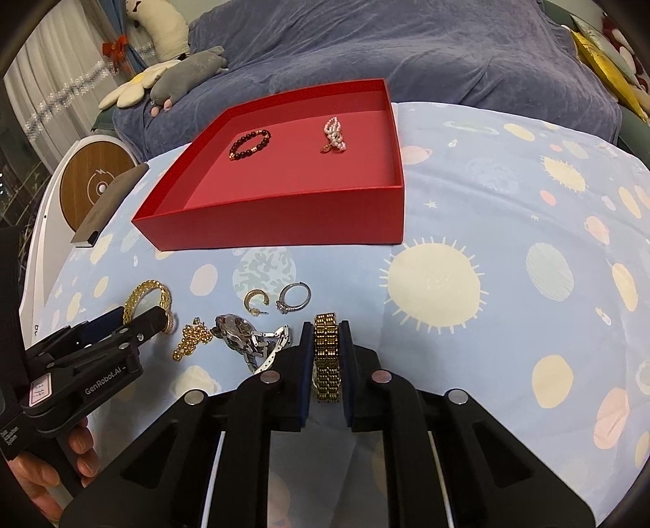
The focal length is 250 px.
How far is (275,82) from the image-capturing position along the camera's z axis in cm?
64.5

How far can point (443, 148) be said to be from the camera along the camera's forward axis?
21.4cm

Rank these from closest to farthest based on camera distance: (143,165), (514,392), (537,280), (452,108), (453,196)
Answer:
(514,392), (537,280), (453,196), (452,108), (143,165)

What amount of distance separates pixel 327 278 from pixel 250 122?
30.3cm

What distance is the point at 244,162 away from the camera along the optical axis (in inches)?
11.07

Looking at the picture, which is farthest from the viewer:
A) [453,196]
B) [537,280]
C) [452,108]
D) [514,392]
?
[452,108]

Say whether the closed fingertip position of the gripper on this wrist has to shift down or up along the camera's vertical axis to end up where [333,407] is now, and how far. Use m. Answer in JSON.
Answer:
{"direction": "down", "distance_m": 0.040}

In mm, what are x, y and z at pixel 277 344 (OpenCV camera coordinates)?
(-27, 46, 136)

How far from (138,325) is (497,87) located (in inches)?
36.54

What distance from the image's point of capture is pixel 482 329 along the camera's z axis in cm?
12.0

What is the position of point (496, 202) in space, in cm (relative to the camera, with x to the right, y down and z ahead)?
(14.1, -5.1, 16.6)

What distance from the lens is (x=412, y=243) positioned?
6.44 inches

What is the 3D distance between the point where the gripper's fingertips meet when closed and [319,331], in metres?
0.004

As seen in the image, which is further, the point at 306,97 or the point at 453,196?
the point at 306,97

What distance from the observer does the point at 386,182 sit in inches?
7.95

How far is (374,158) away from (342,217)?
11.2cm

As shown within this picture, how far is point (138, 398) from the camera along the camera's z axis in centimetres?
13.6

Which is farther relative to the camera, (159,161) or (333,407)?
(159,161)

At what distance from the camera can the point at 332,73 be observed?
0.593 metres

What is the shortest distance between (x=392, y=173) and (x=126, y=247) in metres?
0.332

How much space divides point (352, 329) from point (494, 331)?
8.6 cm

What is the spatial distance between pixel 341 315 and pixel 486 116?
0.331 metres

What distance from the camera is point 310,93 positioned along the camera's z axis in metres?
0.284

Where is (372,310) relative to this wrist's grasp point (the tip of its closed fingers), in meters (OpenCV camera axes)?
(0.027, -0.009, 0.015)

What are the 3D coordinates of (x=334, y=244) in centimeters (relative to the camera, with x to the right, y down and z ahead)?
(0.6, -1.3, 17.7)

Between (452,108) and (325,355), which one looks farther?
(452,108)

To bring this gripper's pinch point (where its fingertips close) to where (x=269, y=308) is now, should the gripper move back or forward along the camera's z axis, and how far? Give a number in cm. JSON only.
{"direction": "forward", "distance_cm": 3.1}
